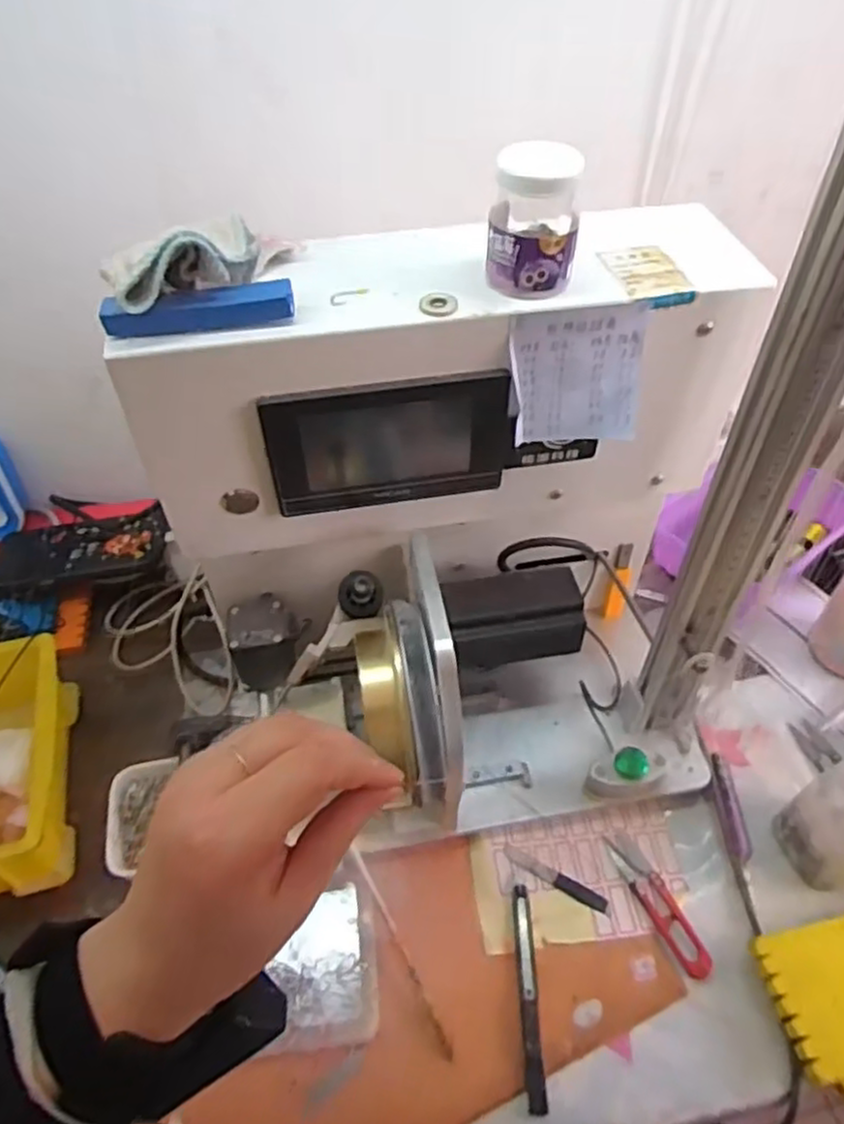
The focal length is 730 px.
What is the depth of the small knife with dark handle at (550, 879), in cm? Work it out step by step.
Opposite edges: (503, 849), (608, 909)
Actual size parallel to the image plane: about 8.5 cm
Size in pixels = sqrt((608 - 503)^2 + (909 - 849)^2) = 121 px
Depth = focal length * actual size / size in pixels = 730 * 8.5 / 121 = 51.3 cm
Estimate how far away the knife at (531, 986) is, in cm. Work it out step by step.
Opposite edges: (518, 885), (538, 1116)
Actual size parallel to the image plane: about 14.9 cm
Size in pixels = sqrt((538 - 518)^2 + (1116 - 885)^2) = 232 px
Depth = focal length * actual size / size in pixels = 730 * 14.9 / 232 = 46.9 cm
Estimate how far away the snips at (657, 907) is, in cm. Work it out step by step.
Opposite edges: (613, 835), (708, 978)
Actual size parallel to the image plane: about 11.9 cm
Size in pixels = sqrt((708 - 613)^2 + (978 - 835)^2) = 172 px
Depth = focal length * actual size / size in pixels = 730 * 11.9 / 172 = 50.5 cm
